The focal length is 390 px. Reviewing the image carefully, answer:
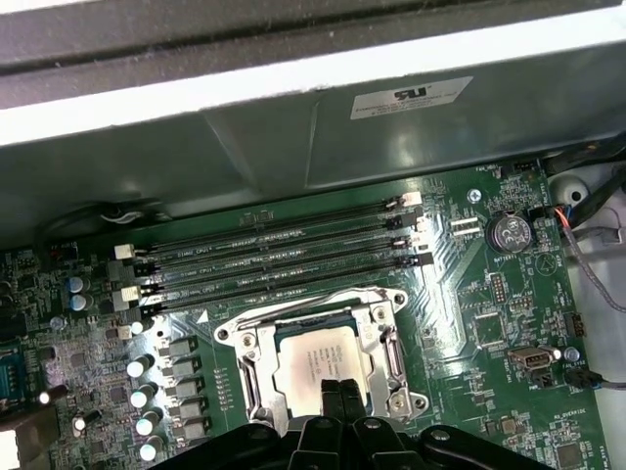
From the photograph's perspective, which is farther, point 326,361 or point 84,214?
point 326,361

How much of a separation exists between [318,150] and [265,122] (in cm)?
3.8

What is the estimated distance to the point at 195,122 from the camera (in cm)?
9.9

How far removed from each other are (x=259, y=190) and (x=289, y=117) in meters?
0.085

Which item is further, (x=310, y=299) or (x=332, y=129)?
(x=310, y=299)

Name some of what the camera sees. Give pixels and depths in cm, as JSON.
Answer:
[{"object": "small flat silvery-tan square cpu", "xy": [318, 364], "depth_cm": 19.4}]

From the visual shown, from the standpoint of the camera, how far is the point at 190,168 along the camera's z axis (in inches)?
5.40

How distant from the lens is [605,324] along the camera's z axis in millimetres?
223

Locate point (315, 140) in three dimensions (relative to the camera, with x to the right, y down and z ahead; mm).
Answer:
(1, -32, 126)

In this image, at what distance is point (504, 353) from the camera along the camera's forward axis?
0.207m

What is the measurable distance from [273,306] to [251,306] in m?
0.011

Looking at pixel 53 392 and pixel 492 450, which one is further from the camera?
pixel 53 392

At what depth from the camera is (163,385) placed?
197 millimetres

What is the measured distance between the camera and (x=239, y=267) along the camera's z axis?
201 millimetres

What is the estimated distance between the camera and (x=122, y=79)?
0.057m

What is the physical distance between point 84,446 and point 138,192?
13.7 cm

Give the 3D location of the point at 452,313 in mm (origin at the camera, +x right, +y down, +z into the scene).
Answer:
(75, 40, 207)

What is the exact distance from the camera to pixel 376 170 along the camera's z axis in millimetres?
191
